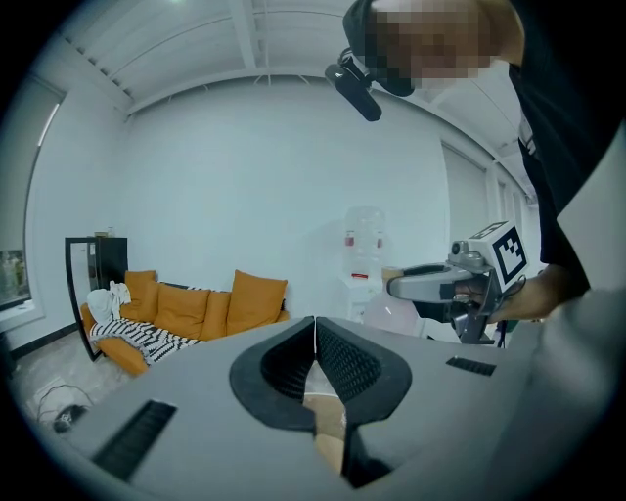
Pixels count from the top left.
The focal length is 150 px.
The distance between the lens and the surface at (x=322, y=208) is 1.20 meters.
In camera coordinates, the white wall at (x=245, y=186) has a depth of 1.13 meters.
In camera coordinates, the orange sofa at (x=211, y=307) has a depth of 0.94 meters.
The photo places the surface at (x=316, y=246) at a depth of 1.21 meters.
Straight-line distance, the white wall at (x=245, y=186) to the surface at (x=430, y=232): 1.88 meters.
Judging by eye, the surface at (x=373, y=195) is 1.24 meters from the camera.
From the viewpoint of this photo, the surface at (x=430, y=232) is 1.32 meters away.
The photo places the surface at (x=399, y=224) at a depth of 1.28 meters.
